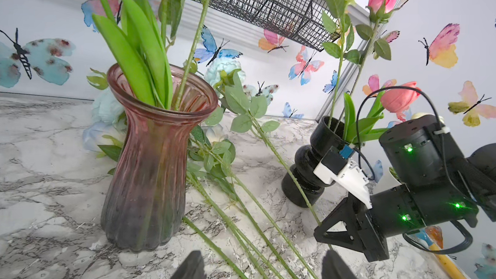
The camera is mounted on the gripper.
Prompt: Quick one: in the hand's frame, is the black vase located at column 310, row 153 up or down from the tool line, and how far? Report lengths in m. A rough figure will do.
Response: 0.14 meters down

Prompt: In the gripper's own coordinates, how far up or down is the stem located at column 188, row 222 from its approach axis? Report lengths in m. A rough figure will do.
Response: 0.18 meters down

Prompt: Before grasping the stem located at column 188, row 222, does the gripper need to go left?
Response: yes

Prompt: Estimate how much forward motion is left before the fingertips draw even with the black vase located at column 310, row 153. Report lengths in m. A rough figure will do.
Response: 0.32 meters

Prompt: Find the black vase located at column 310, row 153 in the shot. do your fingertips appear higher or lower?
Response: lower

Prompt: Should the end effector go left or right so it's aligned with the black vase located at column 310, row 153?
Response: right

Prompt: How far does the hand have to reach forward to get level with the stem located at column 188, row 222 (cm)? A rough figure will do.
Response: 18 centimeters

